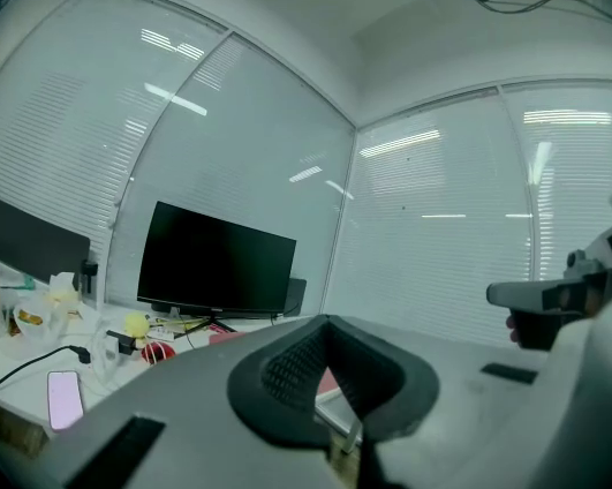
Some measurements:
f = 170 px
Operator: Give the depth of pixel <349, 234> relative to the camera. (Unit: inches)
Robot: approximately 48.3 in
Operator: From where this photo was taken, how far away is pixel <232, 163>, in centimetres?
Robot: approximately 82.1 cm
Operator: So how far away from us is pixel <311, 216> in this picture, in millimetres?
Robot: approximately 1158 mm
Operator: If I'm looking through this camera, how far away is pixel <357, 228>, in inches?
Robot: approximately 46.5 in
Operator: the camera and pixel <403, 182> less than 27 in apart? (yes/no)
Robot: no
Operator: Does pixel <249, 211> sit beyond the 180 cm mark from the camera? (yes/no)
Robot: no
